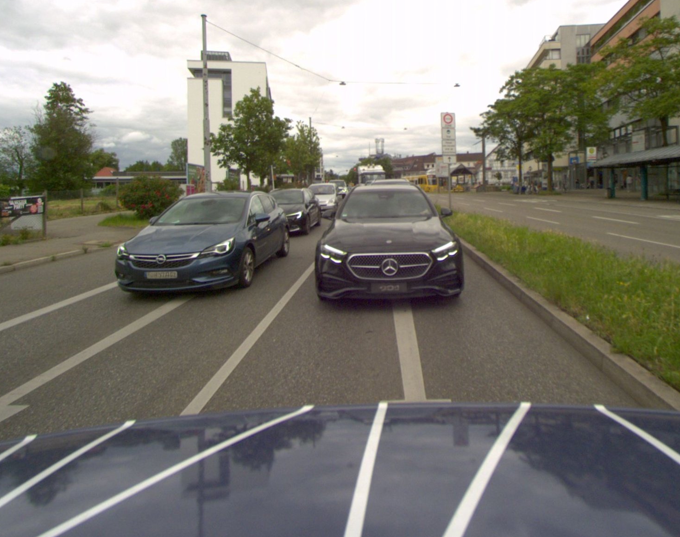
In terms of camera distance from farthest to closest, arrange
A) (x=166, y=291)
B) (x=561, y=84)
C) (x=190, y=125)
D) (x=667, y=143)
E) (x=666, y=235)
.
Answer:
(x=190, y=125)
(x=561, y=84)
(x=667, y=143)
(x=666, y=235)
(x=166, y=291)

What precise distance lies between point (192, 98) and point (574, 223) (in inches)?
2899

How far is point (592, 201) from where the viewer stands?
28.7 meters

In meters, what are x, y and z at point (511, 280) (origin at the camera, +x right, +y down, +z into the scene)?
(2.59, 0.18, 6.17)

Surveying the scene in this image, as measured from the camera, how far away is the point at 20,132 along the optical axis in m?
48.9

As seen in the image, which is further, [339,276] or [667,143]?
[667,143]

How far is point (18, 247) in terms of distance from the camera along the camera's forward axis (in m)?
12.2

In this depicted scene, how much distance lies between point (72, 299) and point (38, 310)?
0.52 m

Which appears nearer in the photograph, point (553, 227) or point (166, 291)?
point (166, 291)

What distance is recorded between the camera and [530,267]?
6.49 m

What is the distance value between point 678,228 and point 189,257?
16.8m

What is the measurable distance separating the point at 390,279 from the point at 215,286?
2508 millimetres

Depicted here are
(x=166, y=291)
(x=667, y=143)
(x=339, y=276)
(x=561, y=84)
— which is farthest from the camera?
(x=561, y=84)

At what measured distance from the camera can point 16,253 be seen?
11.6 m

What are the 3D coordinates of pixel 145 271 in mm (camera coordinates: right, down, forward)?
(-2507, -3, 5981)

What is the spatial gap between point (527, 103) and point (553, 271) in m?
35.4

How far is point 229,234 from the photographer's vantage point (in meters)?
6.57

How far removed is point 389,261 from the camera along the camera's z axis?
4809 millimetres

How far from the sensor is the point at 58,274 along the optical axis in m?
9.37

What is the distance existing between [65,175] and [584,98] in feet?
185

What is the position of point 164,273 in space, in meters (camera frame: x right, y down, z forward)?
(-2.20, 0.02, 5.80)

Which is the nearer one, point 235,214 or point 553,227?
point 235,214

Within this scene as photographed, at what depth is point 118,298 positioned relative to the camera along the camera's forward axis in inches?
239
